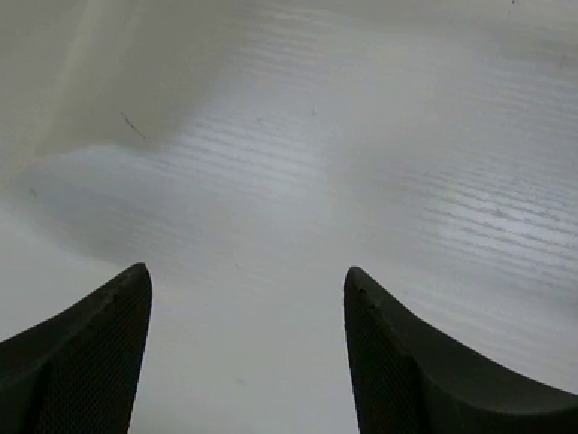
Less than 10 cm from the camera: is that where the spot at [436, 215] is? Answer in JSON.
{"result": false}
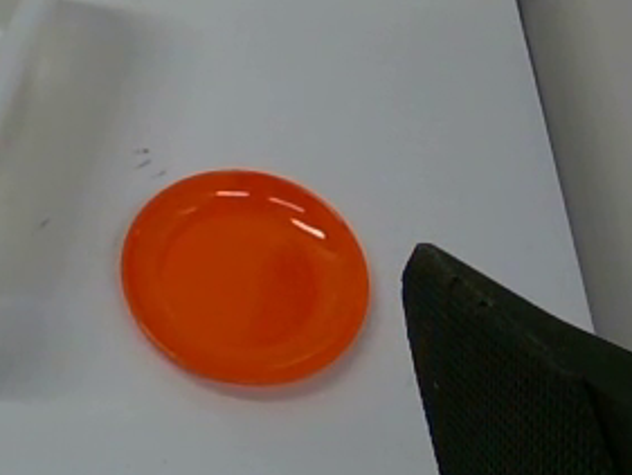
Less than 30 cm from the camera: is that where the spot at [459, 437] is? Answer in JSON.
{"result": true}
